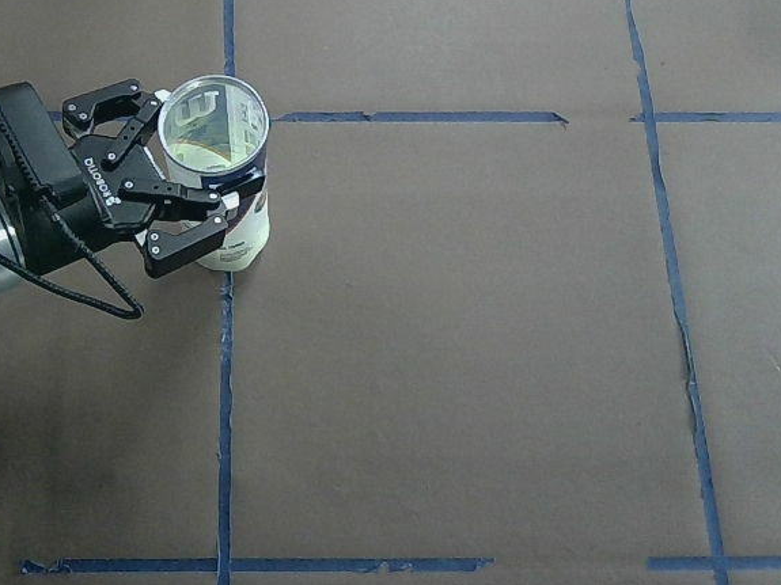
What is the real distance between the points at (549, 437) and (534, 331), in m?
0.091
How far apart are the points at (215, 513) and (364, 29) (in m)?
0.479
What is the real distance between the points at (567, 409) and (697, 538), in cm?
13.9
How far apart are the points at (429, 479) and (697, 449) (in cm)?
22.5
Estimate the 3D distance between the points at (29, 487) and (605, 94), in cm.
63.5
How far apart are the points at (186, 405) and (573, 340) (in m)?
0.339
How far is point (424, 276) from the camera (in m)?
0.844
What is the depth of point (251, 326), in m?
0.825
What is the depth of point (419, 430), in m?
0.794
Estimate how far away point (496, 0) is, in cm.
94.4
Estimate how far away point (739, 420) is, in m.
0.798
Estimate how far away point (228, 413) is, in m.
0.797
